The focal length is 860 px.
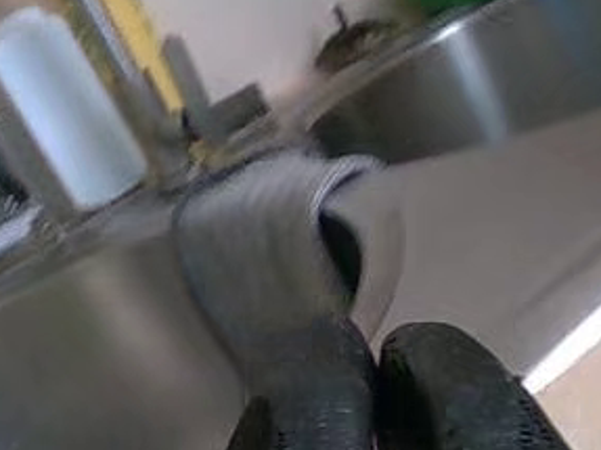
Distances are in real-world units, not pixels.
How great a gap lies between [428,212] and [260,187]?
145 mm

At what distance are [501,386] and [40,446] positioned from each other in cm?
45.6

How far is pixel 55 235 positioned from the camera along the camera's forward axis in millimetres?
540

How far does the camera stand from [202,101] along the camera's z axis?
1.651ft

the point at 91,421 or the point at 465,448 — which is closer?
the point at 465,448

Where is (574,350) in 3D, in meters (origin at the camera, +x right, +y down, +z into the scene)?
(0.054, 0.025, 0.166)

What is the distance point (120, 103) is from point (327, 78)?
18.3 centimetres

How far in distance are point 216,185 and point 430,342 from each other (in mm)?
388

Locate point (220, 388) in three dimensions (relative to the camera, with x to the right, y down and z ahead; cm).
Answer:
(-4.5, 9.2, 47.6)

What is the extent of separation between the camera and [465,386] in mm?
75

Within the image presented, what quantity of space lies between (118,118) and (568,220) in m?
0.389

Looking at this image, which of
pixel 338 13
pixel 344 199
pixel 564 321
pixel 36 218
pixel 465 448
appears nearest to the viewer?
pixel 465 448

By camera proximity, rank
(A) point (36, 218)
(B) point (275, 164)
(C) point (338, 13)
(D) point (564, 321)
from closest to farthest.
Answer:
(D) point (564, 321) < (B) point (275, 164) < (A) point (36, 218) < (C) point (338, 13)

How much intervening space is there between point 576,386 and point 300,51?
1.862ft

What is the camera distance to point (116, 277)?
487mm

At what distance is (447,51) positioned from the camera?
2.086ft

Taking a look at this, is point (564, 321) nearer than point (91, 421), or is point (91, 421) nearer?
point (564, 321)

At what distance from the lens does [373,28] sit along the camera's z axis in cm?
67.4

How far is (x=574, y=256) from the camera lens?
20.3 centimetres

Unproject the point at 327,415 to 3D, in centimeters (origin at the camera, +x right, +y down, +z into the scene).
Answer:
(0.2, 1.6, 7.3)

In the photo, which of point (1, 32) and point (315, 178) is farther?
point (1, 32)

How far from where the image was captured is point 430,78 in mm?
625

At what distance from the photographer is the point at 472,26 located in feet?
2.115
